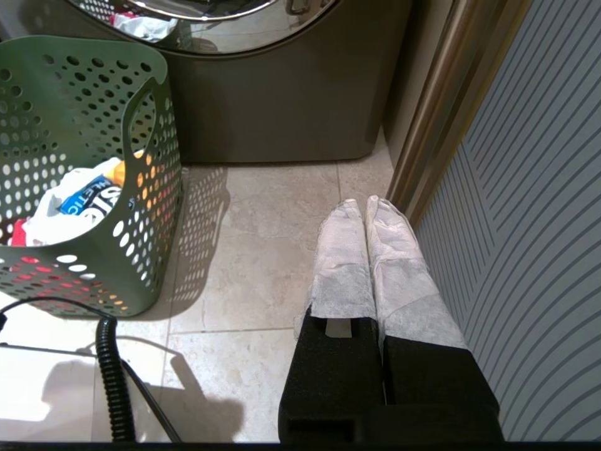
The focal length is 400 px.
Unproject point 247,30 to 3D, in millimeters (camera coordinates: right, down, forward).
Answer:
(-83, -309, 642)

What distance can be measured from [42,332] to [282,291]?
0.416 metres

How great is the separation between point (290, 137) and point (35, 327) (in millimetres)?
584

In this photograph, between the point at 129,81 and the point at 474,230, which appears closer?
the point at 474,230

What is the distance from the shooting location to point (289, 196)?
89.4 cm

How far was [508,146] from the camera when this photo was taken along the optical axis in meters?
0.309

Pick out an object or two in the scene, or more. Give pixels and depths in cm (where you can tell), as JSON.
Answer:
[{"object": "grey striped sliding door", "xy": [584, 218], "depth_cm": 22.8}, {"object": "basket", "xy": [53, 157], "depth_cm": 78.9}, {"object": "black cable", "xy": [108, 375]}]

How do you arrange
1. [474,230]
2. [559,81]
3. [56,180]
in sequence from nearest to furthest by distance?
[559,81], [474,230], [56,180]

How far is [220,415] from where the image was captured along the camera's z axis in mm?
638

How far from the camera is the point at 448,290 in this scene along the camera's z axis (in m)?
0.428

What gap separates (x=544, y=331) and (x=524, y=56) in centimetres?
20.0

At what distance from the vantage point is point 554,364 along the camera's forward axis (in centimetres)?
25.7

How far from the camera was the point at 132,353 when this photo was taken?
27.52 inches

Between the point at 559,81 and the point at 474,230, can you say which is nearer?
the point at 559,81

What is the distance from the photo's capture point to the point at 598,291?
219 mm

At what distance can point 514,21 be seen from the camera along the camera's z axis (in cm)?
28.8

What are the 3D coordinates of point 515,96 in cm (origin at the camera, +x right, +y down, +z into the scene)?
(16.5, -10.0, 29.7)

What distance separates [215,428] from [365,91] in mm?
644
